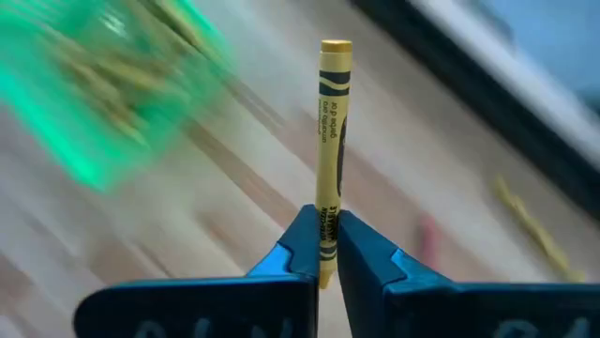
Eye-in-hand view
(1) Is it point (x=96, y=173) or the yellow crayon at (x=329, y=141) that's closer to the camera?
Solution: The yellow crayon at (x=329, y=141)
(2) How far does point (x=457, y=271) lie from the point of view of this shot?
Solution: 199 millimetres
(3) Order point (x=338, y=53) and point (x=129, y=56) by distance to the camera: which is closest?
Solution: Point (x=338, y=53)
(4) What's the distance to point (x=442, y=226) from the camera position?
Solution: 198 millimetres
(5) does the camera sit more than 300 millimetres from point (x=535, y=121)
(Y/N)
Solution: N
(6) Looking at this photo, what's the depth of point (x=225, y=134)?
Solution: 212 millimetres
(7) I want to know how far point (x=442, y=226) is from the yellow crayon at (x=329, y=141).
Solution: 143 millimetres
